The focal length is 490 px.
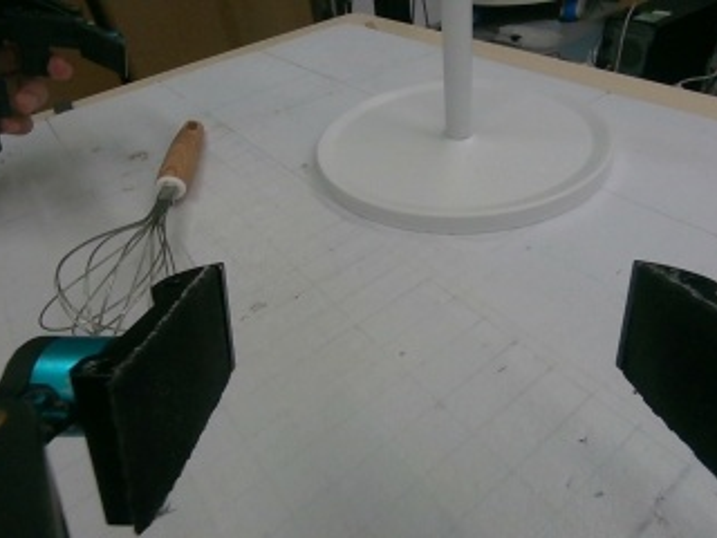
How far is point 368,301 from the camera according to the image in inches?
9.82

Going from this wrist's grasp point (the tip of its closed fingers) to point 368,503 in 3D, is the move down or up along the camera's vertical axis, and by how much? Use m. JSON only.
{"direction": "down", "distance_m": 0.077}

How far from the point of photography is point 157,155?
0.414 meters

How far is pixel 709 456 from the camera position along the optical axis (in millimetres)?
79

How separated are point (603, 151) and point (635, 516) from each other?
22.8 cm

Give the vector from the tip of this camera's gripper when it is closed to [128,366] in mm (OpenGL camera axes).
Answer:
(-42, -6, 48)

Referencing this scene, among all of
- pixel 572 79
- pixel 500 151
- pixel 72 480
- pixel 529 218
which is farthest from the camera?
pixel 572 79

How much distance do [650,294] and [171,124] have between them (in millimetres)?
458

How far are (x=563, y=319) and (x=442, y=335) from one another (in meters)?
0.057

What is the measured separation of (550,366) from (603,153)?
171 millimetres

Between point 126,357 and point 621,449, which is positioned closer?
point 126,357

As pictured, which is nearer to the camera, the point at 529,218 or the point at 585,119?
the point at 529,218

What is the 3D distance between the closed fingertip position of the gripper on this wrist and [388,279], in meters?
0.148

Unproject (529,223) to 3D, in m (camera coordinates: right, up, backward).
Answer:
(0.099, 0.027, -0.279)

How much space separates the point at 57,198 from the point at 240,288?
20.9cm

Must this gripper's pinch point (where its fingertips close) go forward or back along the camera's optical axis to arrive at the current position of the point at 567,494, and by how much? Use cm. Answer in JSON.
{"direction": "forward", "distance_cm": 5.4}

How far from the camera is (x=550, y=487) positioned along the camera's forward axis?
16.8 centimetres

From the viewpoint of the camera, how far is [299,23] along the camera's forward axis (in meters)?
1.985

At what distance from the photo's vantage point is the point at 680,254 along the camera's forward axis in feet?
0.808

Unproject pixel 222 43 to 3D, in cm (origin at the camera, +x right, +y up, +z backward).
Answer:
(-50.6, 84.4, -183.0)

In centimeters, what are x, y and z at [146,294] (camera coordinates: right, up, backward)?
(-11.8, -1.4, -27.6)

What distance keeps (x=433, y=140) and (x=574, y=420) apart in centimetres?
22.6

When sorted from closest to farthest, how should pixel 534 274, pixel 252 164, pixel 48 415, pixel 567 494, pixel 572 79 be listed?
pixel 48 415 < pixel 567 494 < pixel 534 274 < pixel 252 164 < pixel 572 79

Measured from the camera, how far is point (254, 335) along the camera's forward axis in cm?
24.2

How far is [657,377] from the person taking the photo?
0.299ft

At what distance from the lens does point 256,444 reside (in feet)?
0.645
